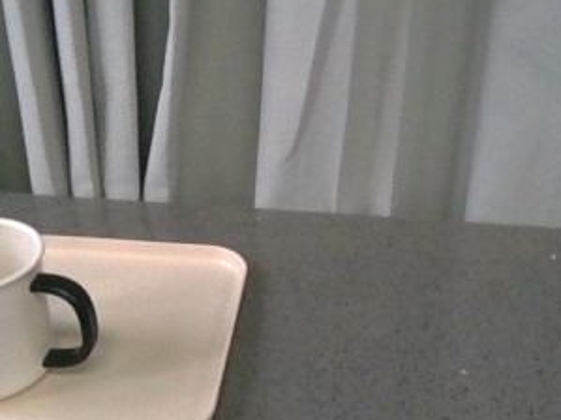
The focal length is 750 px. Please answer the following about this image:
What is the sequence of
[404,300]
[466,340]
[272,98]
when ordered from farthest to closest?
[272,98] > [404,300] > [466,340]

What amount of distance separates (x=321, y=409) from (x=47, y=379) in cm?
17.7

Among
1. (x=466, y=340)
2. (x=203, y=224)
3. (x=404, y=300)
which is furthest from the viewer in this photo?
(x=203, y=224)

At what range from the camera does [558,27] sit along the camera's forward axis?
1.886ft

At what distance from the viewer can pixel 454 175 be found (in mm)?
681

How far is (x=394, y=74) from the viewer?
0.62 metres

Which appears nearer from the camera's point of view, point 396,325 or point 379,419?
point 379,419

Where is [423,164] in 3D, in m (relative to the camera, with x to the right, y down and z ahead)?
(0.125, -0.039, 0.674)

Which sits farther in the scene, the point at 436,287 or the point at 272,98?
the point at 272,98

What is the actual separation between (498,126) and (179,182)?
28.4 centimetres

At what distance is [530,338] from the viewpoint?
0.52 metres

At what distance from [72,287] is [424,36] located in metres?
0.35

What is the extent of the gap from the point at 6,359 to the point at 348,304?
25.0 cm

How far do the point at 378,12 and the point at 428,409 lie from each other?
12.05 inches

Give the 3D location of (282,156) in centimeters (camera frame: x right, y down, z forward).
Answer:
(0.1, -4.5, 66.0)

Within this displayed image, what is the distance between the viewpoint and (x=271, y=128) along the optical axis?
25.44 inches

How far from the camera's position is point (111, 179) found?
70.6cm

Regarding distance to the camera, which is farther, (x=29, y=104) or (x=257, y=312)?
(x=29, y=104)

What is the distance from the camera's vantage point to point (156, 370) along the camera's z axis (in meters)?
0.48

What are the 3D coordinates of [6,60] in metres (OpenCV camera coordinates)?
(-0.250, -0.135, 0.684)

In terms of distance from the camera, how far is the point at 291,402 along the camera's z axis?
0.46 meters

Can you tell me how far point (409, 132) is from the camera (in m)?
0.65

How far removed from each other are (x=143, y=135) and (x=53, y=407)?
314mm
